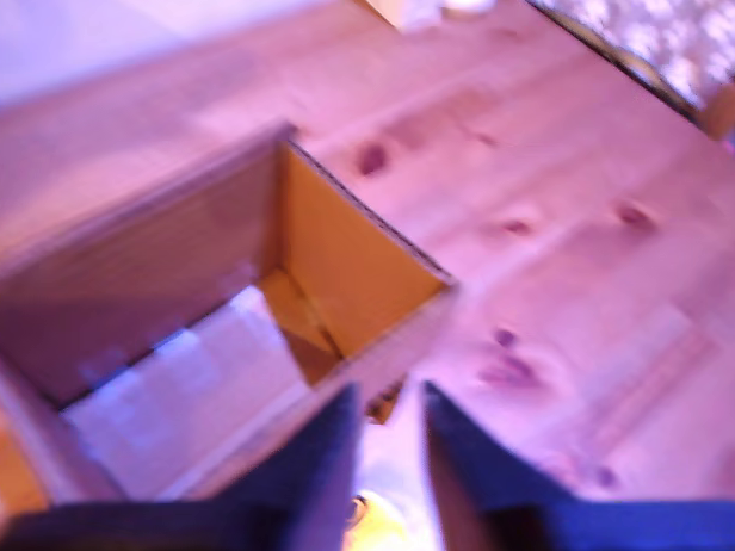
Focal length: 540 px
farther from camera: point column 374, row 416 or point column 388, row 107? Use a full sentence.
Between point column 374, row 416 and point column 388, row 107, the object deeper in the scene is point column 388, row 107.
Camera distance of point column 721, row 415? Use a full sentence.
Relative to the camera, point column 721, row 415 sits at a depth of 380 millimetres.
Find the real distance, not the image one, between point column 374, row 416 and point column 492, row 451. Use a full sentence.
Measured in 3D, the distance from point column 374, row 416 to point column 492, row 451 is 256 millimetres.
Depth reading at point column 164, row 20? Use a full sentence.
Point column 164, row 20 appears at a camera distance of 490 millimetres.
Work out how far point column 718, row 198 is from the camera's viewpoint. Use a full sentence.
The distance from the camera to point column 718, row 198 is 491 millimetres.
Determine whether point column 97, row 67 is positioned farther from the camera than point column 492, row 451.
Yes
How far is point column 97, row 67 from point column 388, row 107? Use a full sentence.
The vector from point column 97, row 67 to point column 388, row 107 has a length of 263 millimetres.
